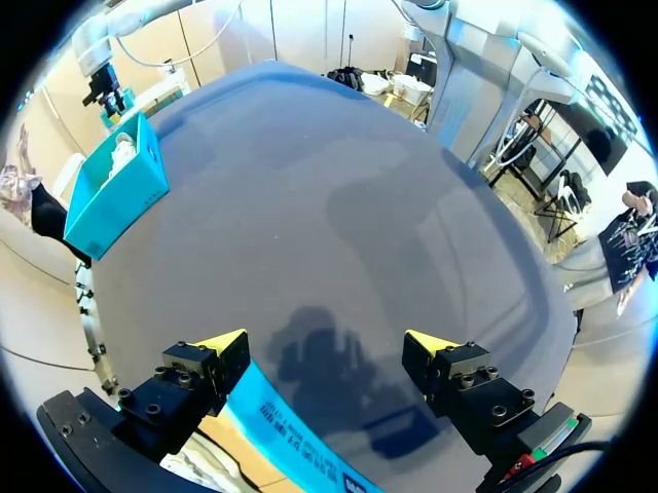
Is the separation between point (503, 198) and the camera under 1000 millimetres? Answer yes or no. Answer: no
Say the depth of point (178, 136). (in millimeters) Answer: ~500 millimetres
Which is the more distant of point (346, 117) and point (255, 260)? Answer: point (346, 117)
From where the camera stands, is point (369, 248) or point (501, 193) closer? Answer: point (369, 248)
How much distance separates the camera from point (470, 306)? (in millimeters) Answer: ~317 millimetres
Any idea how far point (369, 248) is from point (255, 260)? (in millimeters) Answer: ~190 millimetres
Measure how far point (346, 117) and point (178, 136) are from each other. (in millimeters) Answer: ~529 millimetres
